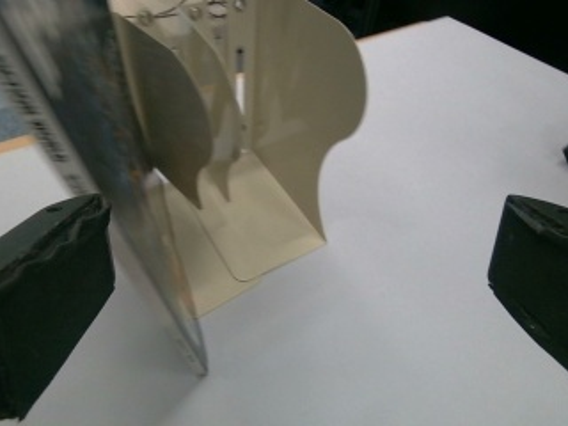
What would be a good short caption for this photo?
Gripper near beige dividers on a white table
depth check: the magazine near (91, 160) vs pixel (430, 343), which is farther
The farther one is pixel (430, 343).
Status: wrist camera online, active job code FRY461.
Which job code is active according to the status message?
The active job code is FRY461.
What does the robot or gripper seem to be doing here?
Possibly handling a thin item by a metal holder
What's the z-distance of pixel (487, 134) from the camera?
Maybe 453 mm.
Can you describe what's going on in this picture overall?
Beige metal dividers with curved edges stand on a white tabletop, and a thin, glossy item that looks like a book, magazine or case is upright beside them. Dark gripper fingers show at the left and right edges. The background is mostly dark at the top.
